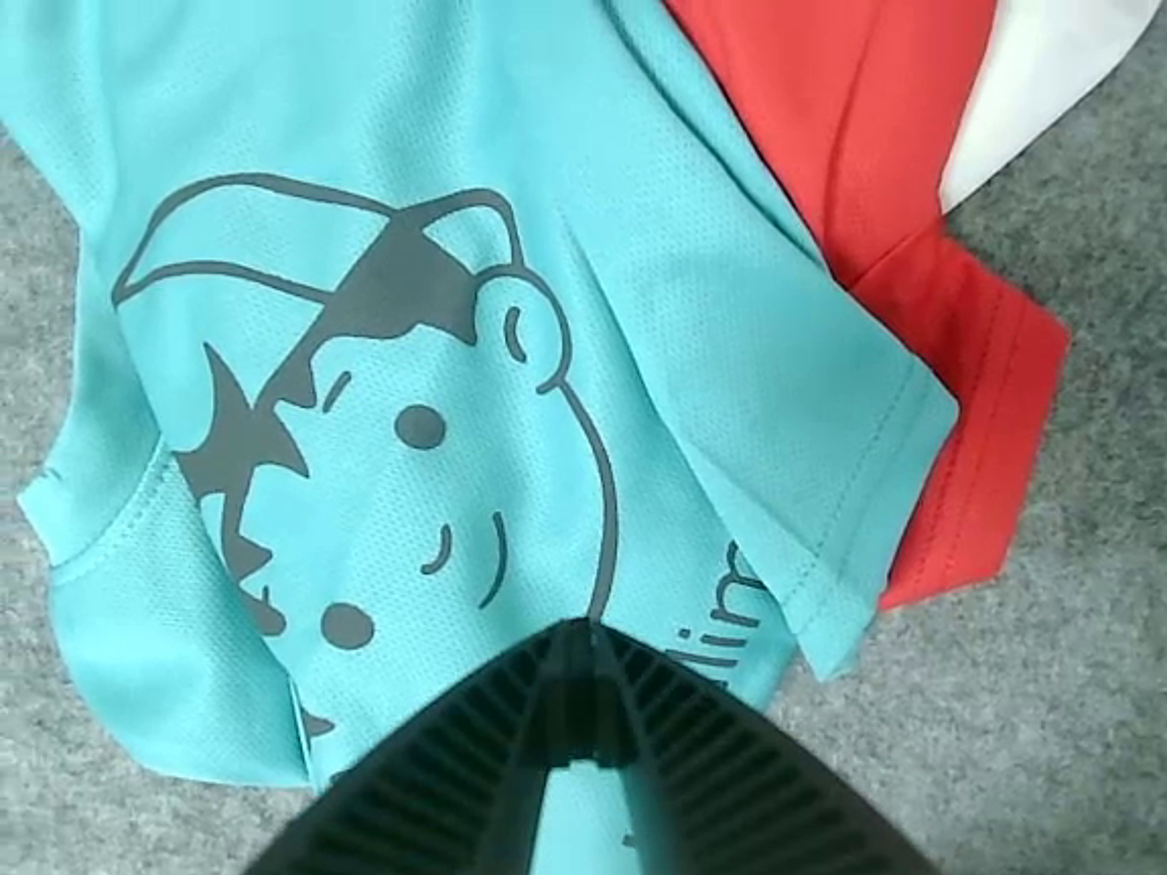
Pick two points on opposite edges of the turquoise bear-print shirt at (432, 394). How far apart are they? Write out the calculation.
Actual size ≈ 19.0 cm
Endpoints: (74, 394), (946, 394)
Apparent size = 946 - 74 = 872 px
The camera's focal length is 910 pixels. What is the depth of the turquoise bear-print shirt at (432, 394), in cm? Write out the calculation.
Depth = focal length × actual size / apparent size = 910 × 19.0 / 872 = 19.8 cm
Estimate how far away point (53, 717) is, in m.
0.254
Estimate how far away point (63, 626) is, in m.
0.217
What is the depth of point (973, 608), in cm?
22.5
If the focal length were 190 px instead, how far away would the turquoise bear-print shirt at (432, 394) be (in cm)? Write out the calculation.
Depth = focal length × actual size / apparent size = 190 × 19.0 / 872 = 4.1 cm
